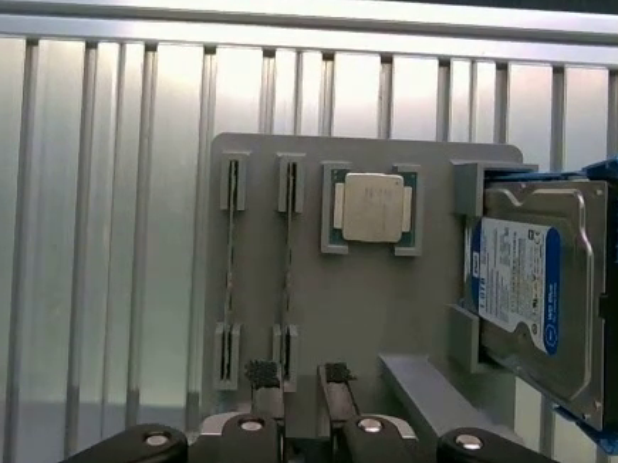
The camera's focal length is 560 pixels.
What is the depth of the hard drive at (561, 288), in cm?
25.2
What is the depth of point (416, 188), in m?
0.358
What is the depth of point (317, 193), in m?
0.365
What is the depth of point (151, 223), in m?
0.372
